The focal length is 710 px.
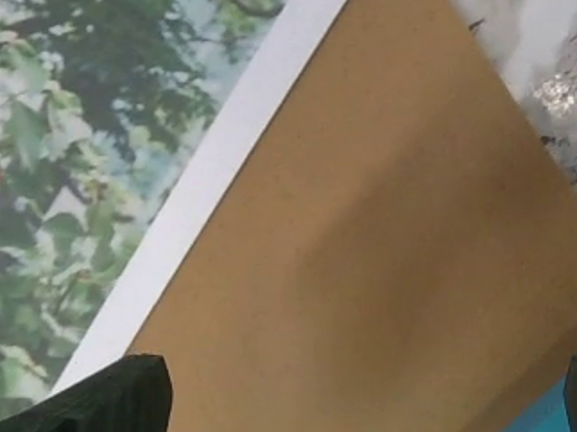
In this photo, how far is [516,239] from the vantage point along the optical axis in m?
0.181

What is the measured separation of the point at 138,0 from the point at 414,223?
0.333 ft

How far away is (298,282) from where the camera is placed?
0.202 meters

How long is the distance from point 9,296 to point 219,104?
93 mm

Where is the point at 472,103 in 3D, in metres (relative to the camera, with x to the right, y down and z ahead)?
(0.048, -0.030, 0.184)

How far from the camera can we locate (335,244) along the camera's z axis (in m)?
0.198

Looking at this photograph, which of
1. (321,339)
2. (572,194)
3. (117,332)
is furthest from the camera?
(117,332)

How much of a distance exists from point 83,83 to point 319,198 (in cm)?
7.9

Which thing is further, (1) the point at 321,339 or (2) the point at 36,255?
(2) the point at 36,255

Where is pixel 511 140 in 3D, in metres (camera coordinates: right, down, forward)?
(0.058, -0.020, 0.181)

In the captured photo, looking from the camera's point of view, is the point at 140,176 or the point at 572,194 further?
the point at 140,176

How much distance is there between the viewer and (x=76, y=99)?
223 millimetres

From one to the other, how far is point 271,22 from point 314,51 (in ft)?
0.048

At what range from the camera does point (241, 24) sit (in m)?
0.204

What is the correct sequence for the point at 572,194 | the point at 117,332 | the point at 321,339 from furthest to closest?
the point at 117,332, the point at 321,339, the point at 572,194

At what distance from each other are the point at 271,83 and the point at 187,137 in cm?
3.0

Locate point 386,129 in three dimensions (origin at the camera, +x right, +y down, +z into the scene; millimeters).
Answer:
(27, -23, 191)

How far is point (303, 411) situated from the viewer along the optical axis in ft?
0.670

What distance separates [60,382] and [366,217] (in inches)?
4.42

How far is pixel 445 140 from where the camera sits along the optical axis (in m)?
0.186

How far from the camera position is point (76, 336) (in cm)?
22.7

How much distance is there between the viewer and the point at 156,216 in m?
0.215

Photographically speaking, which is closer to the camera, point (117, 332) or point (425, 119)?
point (425, 119)
